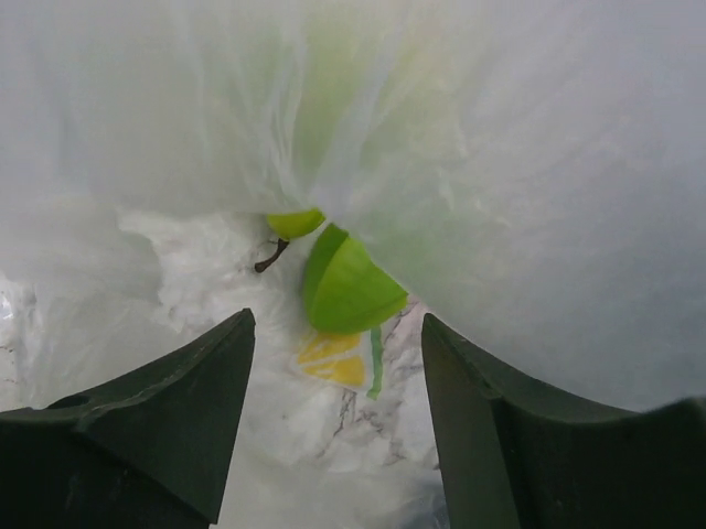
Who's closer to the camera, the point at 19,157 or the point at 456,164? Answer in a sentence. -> Out of the point at 19,157 and the point at 456,164, closest to the camera is the point at 19,157.
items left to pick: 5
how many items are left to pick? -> there are 5 items left to pick.
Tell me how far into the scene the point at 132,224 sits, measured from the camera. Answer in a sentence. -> The camera is separated from the point at 132,224 by 18 cm.
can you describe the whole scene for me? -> a dark two-fingered gripper is reaching in from the bottom of the view toward some bright green, fruit-like objects. they're partly hidden by translucent whitish plastic, and one has a brown stem. a flat piece with yellow segments and a green edge sits just below them.
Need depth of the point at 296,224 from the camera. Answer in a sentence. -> The estimated depth of the point at 296,224 from the camera is 20 cm.
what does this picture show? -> it shows a dark gripper pointed at green, fruit-like items partly covered by cloudy white plastic.
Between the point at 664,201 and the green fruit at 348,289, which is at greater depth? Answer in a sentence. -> Of the point at 664,201 and the green fruit at 348,289, the more distant from the viewpoint is the point at 664,201.
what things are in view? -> translucent white plastic, a green object with a brown stem, a bigger green wedge-like object, a piece with yellow segments and a green edge, and two dark gripper fingers.
